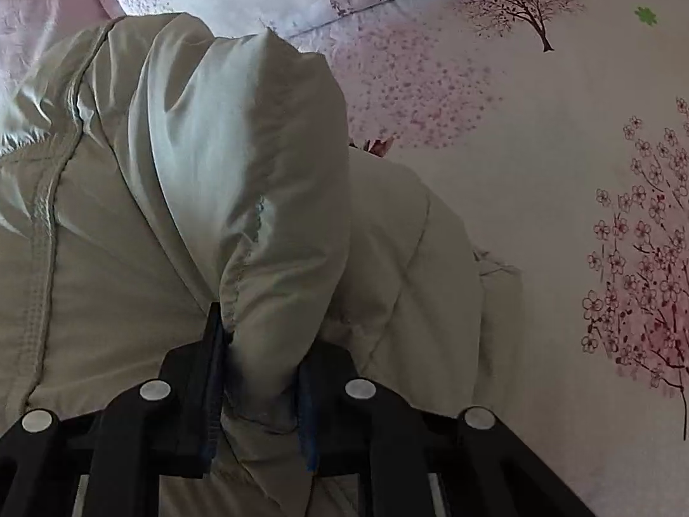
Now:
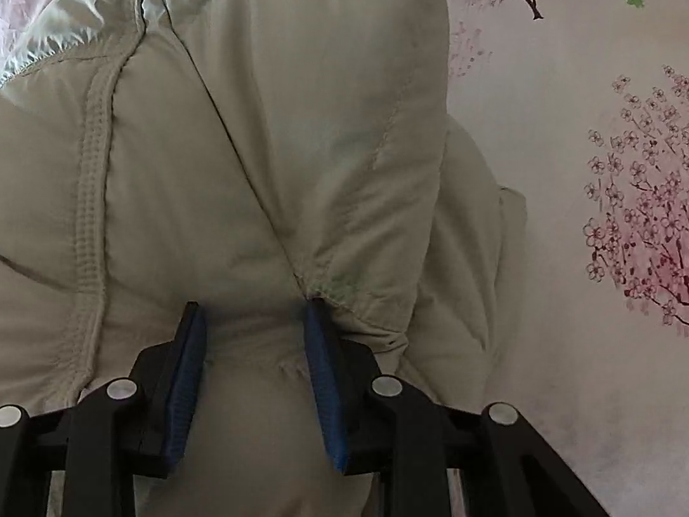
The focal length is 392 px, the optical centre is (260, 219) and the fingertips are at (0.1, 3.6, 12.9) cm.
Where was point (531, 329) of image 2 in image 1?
[520, 402]
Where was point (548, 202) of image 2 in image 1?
[548, 276]
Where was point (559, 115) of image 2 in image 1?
[568, 175]
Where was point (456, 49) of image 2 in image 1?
[465, 96]
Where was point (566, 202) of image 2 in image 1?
[567, 274]
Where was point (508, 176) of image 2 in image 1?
[509, 248]
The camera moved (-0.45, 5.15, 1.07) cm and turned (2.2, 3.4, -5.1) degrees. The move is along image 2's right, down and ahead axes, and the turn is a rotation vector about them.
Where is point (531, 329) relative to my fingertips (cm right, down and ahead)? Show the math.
Same point in image 1: (520, 402)
Lens distortion: too large to triangulate
Estimated depth ≈ 12.1 cm
Right of the camera ≈ 10.6 cm
Down from the camera ≈ 4.3 cm
Offset = (right, down, depth) - fingertips = (10.6, 4.3, 12.1) - (0.1, 3.6, 12.9) = (10.5, 0.7, -0.8) cm
Between the fingers? no
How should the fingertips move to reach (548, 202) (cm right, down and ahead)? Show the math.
Same point in image 1: (548, 276)
Lens distortion: too large to triangulate
Estimated depth ≈ 14.1 cm
Right of the camera ≈ 13.0 cm
Down from the camera ≈ -0.7 cm
Offset = (right, down, depth) - fingertips = (13.0, -0.7, 14.1) - (0.1, 3.6, 12.9) = (12.9, -4.3, 1.2) cm
Between the fingers? no
